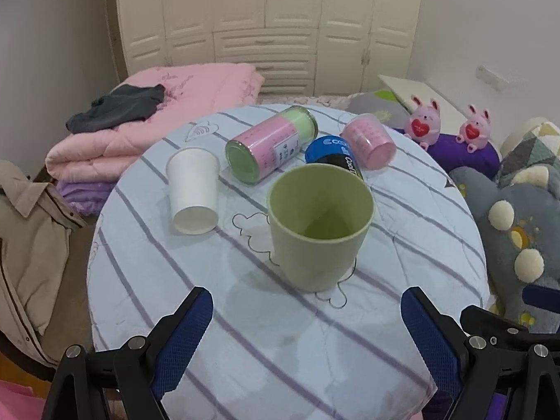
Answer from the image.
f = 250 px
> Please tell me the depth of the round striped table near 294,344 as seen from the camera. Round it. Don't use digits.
twenty centimetres
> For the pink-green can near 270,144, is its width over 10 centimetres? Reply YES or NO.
NO
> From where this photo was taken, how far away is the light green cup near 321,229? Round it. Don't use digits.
twenty-four centimetres
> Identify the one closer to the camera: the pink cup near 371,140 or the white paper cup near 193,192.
the white paper cup
